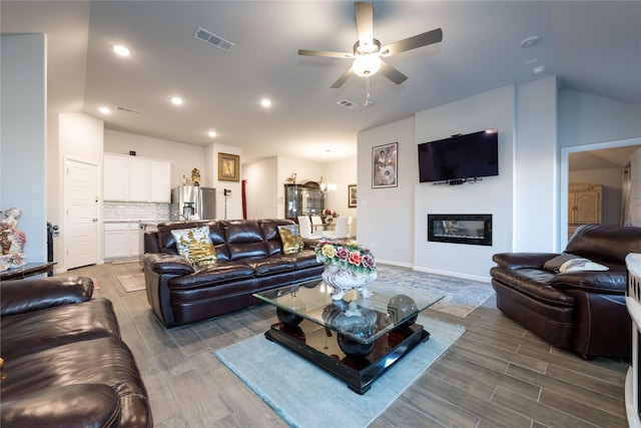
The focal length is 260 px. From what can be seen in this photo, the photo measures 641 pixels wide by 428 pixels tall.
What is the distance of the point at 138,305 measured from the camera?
3.09 m

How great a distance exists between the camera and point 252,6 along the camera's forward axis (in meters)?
2.41

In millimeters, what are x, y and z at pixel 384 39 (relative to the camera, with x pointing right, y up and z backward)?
(696, 1908, -2885)

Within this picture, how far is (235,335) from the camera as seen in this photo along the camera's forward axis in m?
2.35

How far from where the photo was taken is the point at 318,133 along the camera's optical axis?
20.6ft

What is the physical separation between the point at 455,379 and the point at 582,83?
4.34 m

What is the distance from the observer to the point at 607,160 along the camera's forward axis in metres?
5.81

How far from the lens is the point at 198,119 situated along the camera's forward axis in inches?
211

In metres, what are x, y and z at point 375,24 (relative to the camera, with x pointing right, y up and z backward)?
(0.55, 1.90, -2.64)

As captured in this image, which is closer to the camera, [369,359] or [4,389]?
[4,389]

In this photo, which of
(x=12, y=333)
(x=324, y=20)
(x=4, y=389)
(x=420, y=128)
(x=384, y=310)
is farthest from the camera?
(x=420, y=128)

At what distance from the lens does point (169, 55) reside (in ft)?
10.4

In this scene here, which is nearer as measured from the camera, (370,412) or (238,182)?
(370,412)

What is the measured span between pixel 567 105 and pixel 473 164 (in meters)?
1.57

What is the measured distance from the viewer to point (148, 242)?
3014 mm

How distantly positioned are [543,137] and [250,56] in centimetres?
412

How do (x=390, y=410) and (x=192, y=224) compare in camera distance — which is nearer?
(x=390, y=410)

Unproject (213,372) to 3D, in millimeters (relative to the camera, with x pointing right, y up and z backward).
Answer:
(-732, -1086, -1809)

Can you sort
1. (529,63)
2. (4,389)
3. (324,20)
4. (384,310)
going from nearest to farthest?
(4,389), (384,310), (324,20), (529,63)

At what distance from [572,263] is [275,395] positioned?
8.61 ft

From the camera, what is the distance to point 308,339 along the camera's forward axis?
2.01 meters

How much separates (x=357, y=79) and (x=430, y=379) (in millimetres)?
3643

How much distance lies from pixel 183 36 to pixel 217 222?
2137mm
